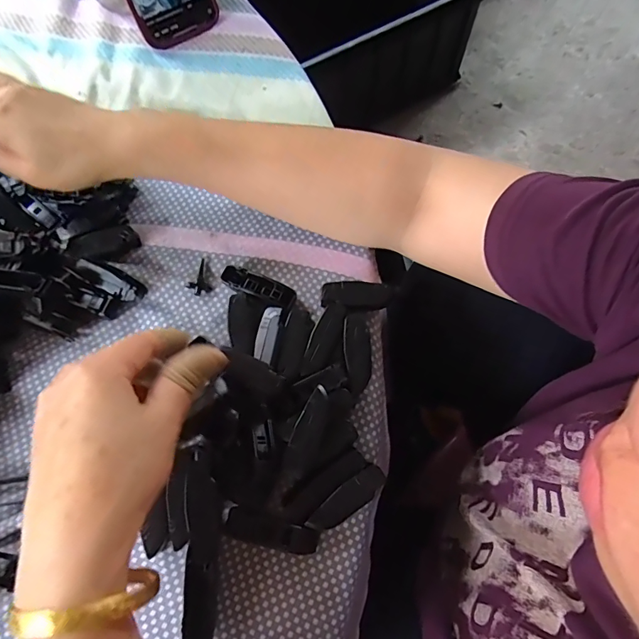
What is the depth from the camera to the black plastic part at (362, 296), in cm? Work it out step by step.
Opposite edges: (321, 293), (395, 293)
True size parallel to the image plane ≈ 5.3 cm
Size in pixels = 395 - 321 = 74 px
Focal length ≈ 430 px
Depth = focal length × true size / size in pixels = 430 × 5.3 / 74 = 30.8 cm
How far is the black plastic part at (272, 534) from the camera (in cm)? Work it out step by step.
Opposite edges: (226, 519), (317, 546)
True size parallel to the image plane ≈ 5.7 cm
Size in pixels = √((317 - 226)² + (546 - 519)²) = 95 px
Depth = focal length × true size / size in pixels = 430 × 5.7 / 95 = 25.8 cm
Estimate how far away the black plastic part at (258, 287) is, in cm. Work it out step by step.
Opposite edges: (221, 272), (295, 301)
True size parallel to the image plane ≈ 5.8 cm
Size in pixels = √((295 - 221)² + (301 - 272)²) = 79 px
Depth = focal length × true size / size in pixels = 430 × 5.8 / 79 = 31.6 cm
